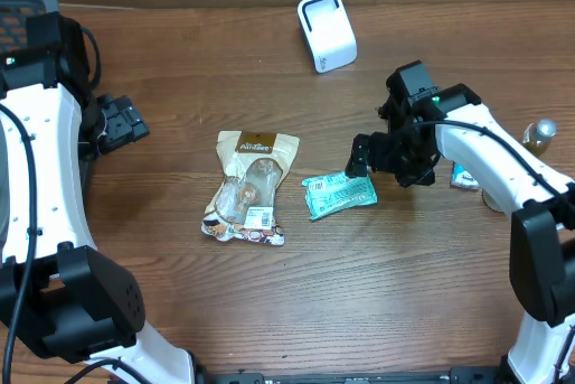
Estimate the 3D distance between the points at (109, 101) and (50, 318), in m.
0.335
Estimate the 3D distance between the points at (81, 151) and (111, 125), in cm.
5.1
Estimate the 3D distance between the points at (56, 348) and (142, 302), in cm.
8.5
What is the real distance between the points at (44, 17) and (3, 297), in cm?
33.4
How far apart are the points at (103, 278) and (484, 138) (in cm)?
40.8
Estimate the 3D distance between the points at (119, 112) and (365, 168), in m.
0.364
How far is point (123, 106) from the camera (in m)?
0.726
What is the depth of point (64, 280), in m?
0.420
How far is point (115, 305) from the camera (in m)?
0.452
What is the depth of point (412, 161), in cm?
75.7
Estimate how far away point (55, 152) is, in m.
0.470
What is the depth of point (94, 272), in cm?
42.4
